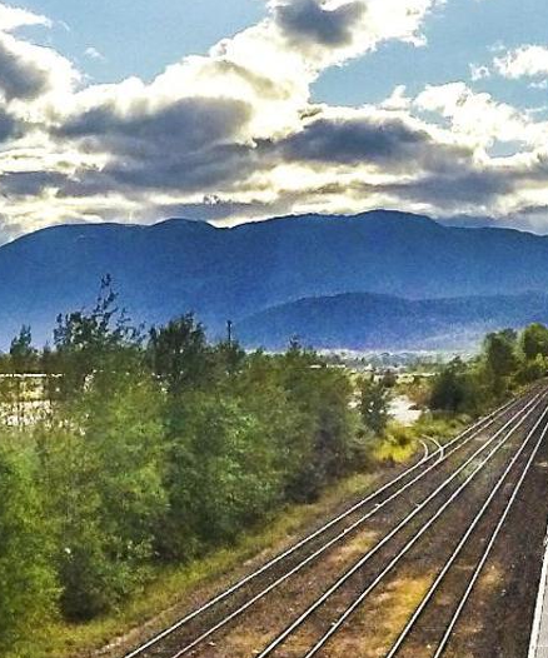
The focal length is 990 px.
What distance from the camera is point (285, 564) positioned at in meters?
35.5

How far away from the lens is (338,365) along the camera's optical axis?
63019mm

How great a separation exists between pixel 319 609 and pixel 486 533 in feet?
40.7

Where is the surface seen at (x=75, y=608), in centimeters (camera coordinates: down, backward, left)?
(837, -2955, 594)

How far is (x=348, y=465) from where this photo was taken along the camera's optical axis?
5981 cm

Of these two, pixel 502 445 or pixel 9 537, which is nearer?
pixel 9 537

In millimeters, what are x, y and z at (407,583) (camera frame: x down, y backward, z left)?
(8298, -32119, -4342)

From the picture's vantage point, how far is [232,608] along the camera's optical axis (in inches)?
1172

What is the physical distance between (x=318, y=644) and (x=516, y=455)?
39.6 m

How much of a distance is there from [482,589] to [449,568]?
3101mm

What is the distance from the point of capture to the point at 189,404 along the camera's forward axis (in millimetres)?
39454

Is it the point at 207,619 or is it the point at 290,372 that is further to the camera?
the point at 290,372

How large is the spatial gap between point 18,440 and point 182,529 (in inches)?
397

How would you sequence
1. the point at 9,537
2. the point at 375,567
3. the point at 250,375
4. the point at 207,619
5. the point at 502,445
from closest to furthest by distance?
the point at 9,537
the point at 207,619
the point at 375,567
the point at 250,375
the point at 502,445

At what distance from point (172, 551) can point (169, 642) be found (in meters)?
9.55

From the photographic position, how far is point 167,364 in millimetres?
42895

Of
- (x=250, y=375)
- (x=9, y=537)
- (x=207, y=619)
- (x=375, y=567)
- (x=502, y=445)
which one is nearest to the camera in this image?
(x=9, y=537)

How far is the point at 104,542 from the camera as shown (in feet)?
98.4

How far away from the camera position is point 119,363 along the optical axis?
121 ft

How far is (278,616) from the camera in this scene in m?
28.9

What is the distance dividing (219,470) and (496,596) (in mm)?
12693

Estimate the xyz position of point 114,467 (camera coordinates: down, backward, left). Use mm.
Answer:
(4498, -32088, 5187)

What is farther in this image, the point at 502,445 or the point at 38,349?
the point at 502,445
